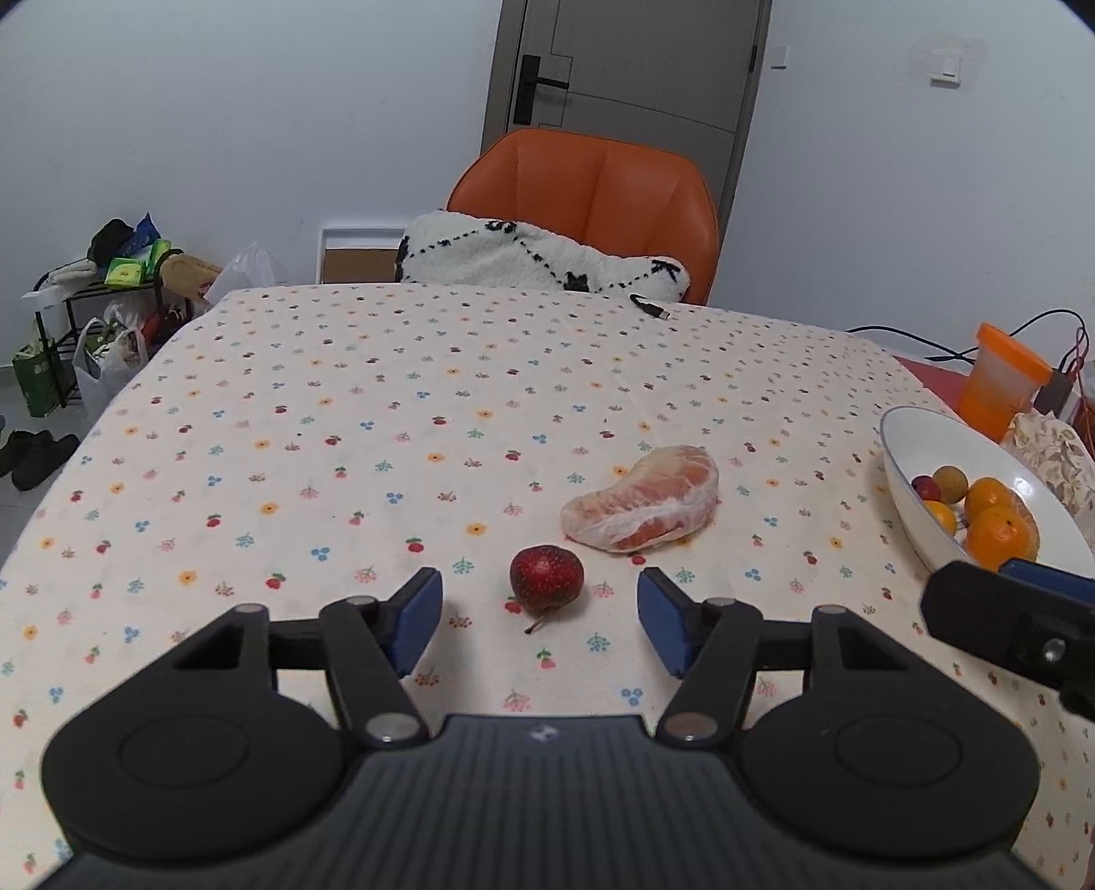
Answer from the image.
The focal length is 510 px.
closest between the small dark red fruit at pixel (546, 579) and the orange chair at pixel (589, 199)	small dark red fruit
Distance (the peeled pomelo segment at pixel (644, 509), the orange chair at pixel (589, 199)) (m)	0.79
